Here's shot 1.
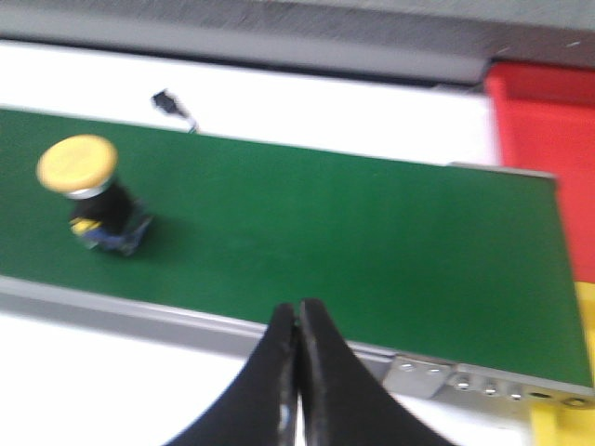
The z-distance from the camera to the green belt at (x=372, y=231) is 12 inches.
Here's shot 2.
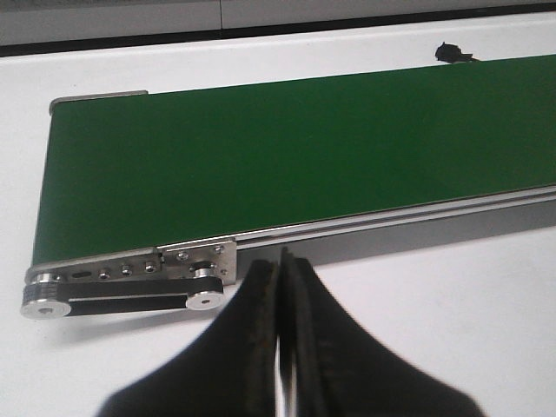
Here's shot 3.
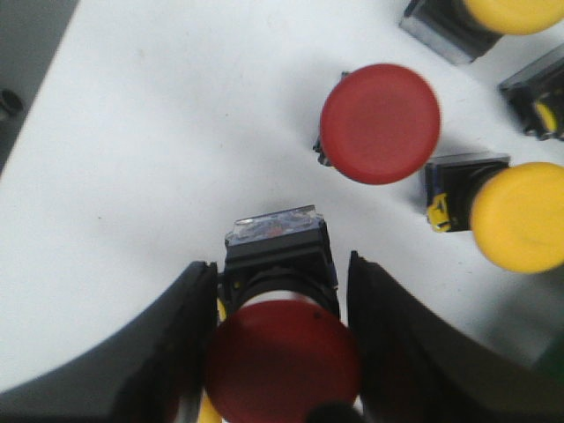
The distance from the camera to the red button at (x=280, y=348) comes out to 4 inches.
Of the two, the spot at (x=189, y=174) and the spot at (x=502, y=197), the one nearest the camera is the spot at (x=502, y=197).
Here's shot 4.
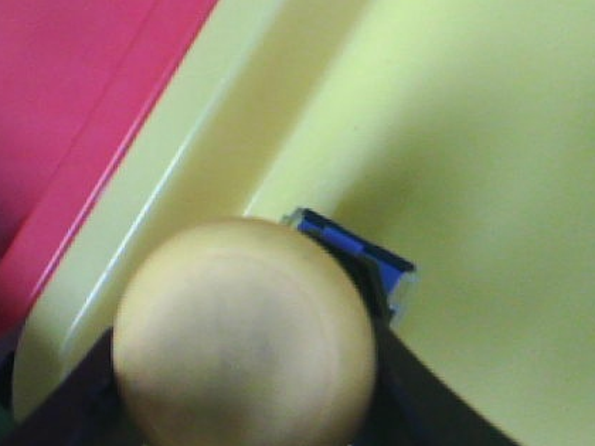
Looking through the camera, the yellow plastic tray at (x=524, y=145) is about 7 inches away.
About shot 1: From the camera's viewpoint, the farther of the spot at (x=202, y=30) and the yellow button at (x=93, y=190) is the spot at (x=202, y=30).
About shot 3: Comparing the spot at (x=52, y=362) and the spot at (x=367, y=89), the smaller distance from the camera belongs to the spot at (x=367, y=89).
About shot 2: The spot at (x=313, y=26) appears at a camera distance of 22 inches.
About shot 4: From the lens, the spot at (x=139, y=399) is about 4 inches away.
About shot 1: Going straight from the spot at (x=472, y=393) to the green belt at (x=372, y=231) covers 5 inches.
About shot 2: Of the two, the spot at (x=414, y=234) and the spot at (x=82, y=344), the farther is the spot at (x=414, y=234).
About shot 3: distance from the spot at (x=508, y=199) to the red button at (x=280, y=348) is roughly 4 inches
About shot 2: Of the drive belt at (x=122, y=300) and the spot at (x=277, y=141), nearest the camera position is the drive belt at (x=122, y=300).
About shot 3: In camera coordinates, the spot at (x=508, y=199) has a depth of 6 inches.
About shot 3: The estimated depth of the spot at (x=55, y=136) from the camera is 9 inches.
